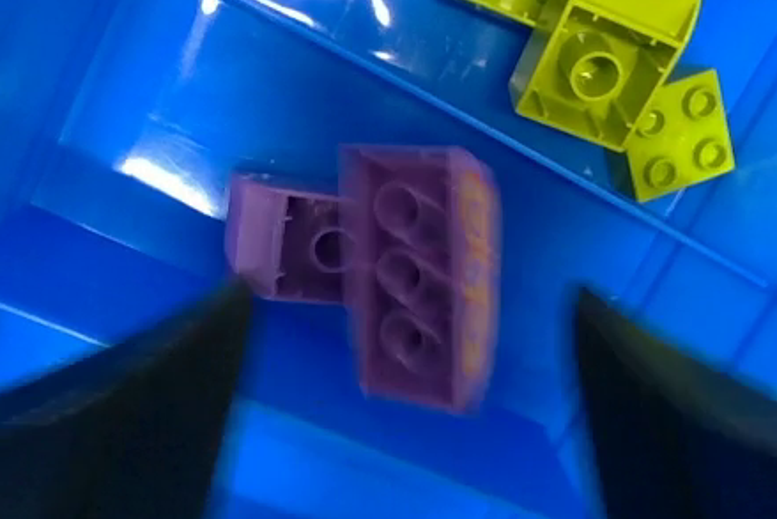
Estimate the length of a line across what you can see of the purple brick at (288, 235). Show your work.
True size ≈ 3.1 cm
Edge pixels: (282, 298), (293, 187)
Size in pixels = √((293 - 282)² + (298 - 187)²) = 112 px
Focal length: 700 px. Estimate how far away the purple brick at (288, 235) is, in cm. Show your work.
Distance = focal length × true size / size in pixels = 700 × 3.1 / 112 = 19.4 cm
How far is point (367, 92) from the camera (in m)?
0.206
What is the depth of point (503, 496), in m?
0.183
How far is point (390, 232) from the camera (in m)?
0.152
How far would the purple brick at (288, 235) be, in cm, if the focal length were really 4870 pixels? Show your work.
Distance = focal length × true size / size in pixels = 4870 × 3.1 / 112 = 134.8 cm
